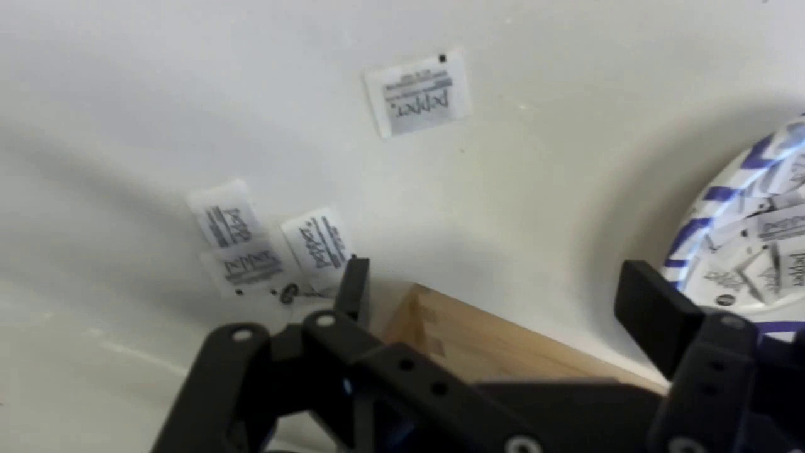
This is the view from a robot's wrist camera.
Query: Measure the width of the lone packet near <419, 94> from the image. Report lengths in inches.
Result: 1.0 in.
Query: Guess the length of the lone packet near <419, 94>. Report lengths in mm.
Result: 40 mm.
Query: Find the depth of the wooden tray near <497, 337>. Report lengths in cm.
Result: 22.1 cm.
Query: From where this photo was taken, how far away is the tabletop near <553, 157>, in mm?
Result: 201 mm.
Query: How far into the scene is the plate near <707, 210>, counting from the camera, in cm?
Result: 17.9 cm.
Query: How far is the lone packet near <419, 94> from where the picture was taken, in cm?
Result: 18.3 cm.
